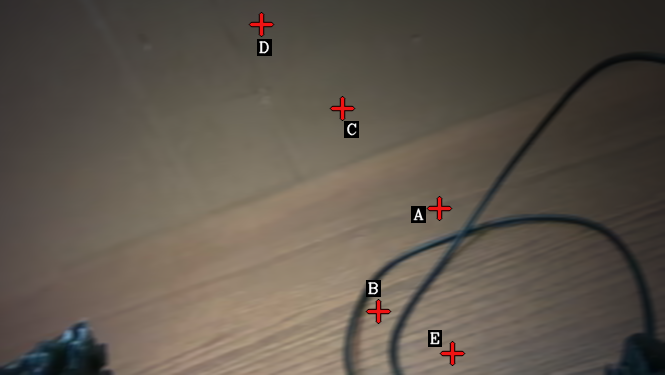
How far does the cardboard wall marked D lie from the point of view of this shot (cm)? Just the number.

59.3

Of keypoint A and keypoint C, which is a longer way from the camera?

keypoint C

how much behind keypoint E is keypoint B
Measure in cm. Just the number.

6.5

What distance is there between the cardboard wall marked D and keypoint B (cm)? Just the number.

36.0

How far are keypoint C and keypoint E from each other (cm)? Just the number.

36.4

